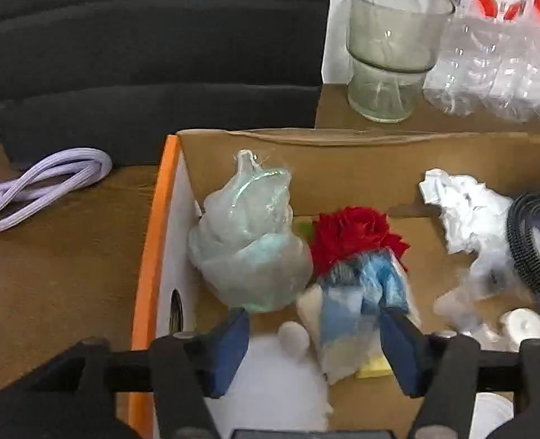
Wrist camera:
Question: I'm wondering how far the brown wooden table at (10, 280) is from the red cloth rose at (354, 231).
Answer: 22.3cm.

Question: The brown wooden table at (10, 280): less than 50cm from camera?
Answer: Yes.

Question: What's the distance from my viewpoint to the red cloth rose at (354, 231)?
Answer: 22.4cm.

Question: Which would the camera see as farther away: the spot at (294, 189) or the spot at (375, 60)?
Answer: The spot at (375, 60).

Question: From the spot at (375, 60), how far is the spot at (294, 189)?
Answer: 13.8cm.

Question: For this image, determine the depth of the spot at (114, 191).
Answer: 28.7cm.

Question: Can you tell me which is farther away, the spot at (195, 91) or the spot at (158, 286)?
Answer: The spot at (195, 91).

Question: Compute the depth of the spot at (63, 56) in camera coordinates.
Answer: 23.9cm.

